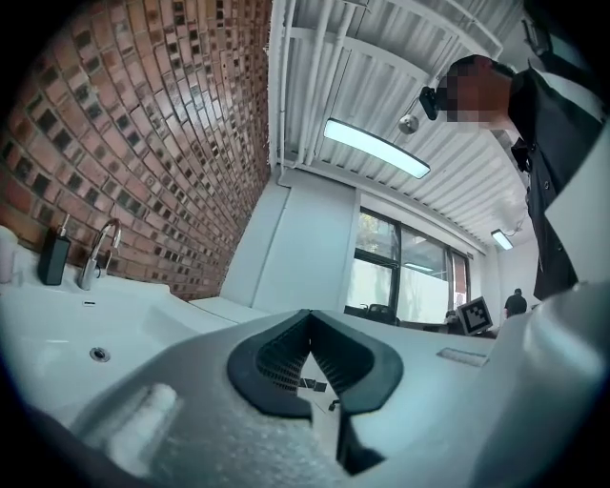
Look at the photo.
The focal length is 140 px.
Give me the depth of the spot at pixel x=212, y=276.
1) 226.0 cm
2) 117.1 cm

2

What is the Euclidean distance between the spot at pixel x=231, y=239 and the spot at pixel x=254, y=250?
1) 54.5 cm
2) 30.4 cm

2

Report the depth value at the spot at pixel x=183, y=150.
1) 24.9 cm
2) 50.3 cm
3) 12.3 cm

2

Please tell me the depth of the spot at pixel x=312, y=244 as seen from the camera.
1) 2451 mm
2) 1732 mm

2

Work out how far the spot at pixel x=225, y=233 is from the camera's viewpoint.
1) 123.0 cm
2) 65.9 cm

1

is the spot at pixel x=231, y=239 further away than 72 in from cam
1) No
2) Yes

1

